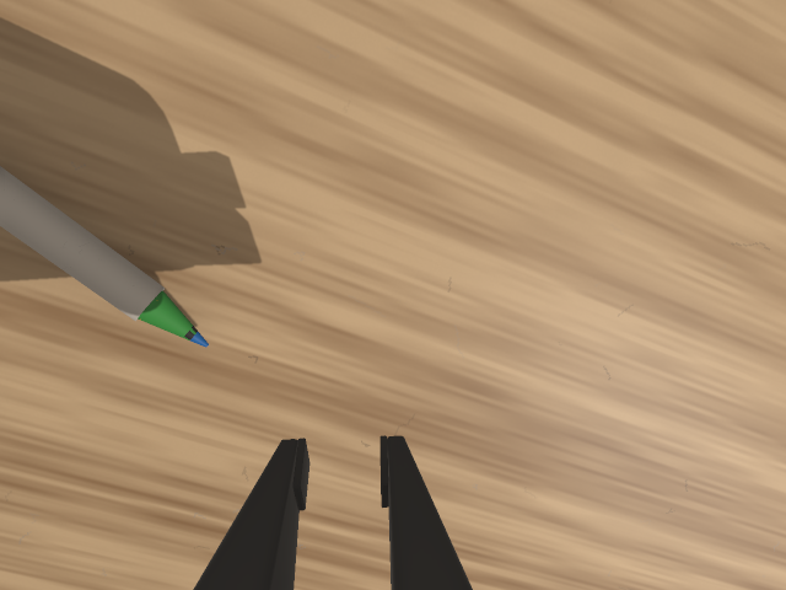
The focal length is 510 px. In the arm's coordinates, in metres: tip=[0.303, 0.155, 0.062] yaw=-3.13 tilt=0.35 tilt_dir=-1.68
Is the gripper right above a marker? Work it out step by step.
Marker: pixel (89, 258)
Spot straight below the gripper: (345, 352)
Error right in the picture ≈ -0.080 m
Error up in the picture ≈ 0.044 m
Picture right, in the arm's axes = (cos(yaw), sin(yaw)) = (cos(-3.13), sin(-3.13)) = (-1.000, -0.012)
Picture up, in the arm's axes = (-sin(yaw), cos(yaw)) = (0.012, -1.000)
Move = error right * picture right + error up * picture up = -0.080 * (-1.000, -0.012) + 0.044 * (0.012, -1.000) = (0.081, -0.043) m
Goal = tip + move = (0.303, 0.155) + (0.081, -0.043) = (0.384, 0.112) m
Distance to move = sqrt(0.081^2 + (-0.043)^2) = 0.092 m
Lined up (within 0.02 m)? 0.092 >= 0.02, so no
